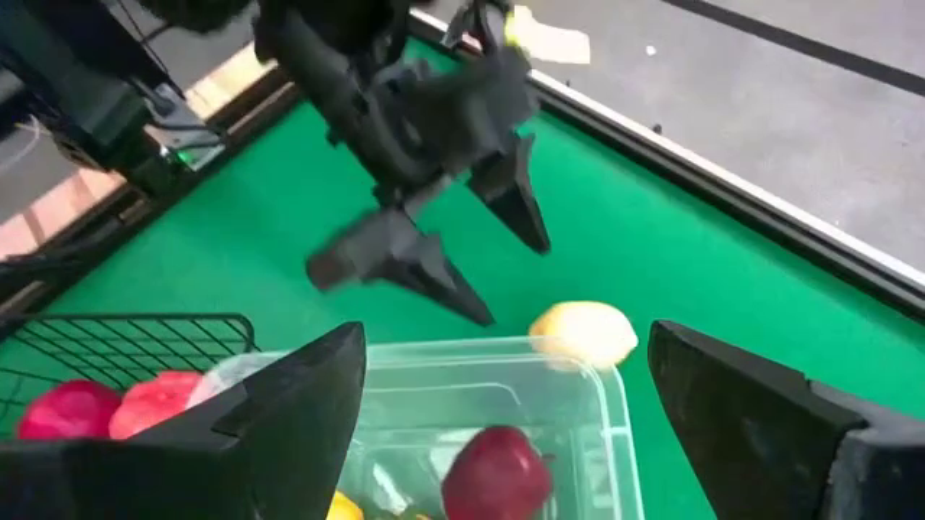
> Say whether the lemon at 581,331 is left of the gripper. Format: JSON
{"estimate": false}
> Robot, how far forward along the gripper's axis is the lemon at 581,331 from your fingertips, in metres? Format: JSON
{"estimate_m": 0.219}
